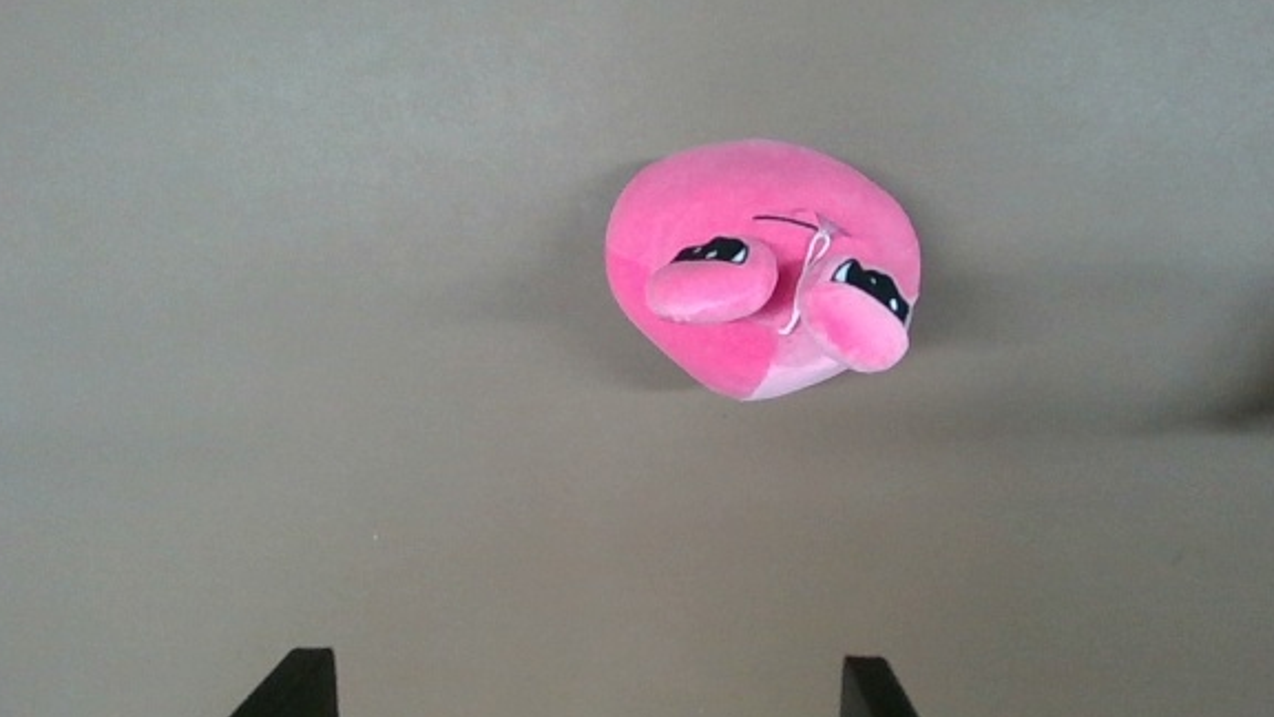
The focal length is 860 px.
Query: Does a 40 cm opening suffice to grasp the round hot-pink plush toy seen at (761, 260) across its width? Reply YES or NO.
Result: YES
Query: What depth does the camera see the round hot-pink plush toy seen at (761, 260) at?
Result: Roughly 0.398 m.
